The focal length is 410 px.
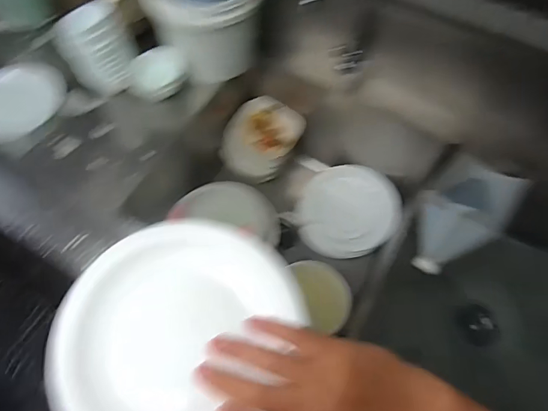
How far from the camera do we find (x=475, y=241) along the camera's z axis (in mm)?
780

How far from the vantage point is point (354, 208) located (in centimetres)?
101.5

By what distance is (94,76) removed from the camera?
0.843m

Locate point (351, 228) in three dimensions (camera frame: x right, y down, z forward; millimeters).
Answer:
(188, 55, 1015)

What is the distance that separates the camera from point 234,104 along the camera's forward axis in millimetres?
1042

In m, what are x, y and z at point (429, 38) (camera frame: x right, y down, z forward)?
(0.326, -0.351, 0.873)

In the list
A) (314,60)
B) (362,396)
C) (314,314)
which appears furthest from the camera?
(314,60)

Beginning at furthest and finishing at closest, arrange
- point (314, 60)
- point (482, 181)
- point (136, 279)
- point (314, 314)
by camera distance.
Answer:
1. point (314, 60)
2. point (314, 314)
3. point (482, 181)
4. point (136, 279)

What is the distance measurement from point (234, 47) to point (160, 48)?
0.527 ft

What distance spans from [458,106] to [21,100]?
0.941 meters

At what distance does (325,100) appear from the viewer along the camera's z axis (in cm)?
106.9

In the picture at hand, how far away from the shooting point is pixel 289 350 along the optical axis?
31.3 centimetres

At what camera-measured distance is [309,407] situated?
30.1 centimetres

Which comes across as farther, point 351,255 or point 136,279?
point 351,255

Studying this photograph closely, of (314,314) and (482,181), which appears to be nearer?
(482,181)

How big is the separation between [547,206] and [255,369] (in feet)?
2.453

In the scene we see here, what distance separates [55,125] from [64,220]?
218 mm

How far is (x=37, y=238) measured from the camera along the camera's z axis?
28.66 inches

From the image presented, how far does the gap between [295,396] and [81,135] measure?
76.3 cm

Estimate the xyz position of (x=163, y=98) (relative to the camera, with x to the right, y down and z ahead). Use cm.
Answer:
(-24.3, -23.3, 88.4)

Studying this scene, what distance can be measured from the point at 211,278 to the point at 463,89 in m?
0.758

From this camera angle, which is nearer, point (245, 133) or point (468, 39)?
point (468, 39)

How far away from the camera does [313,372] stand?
0.305 meters
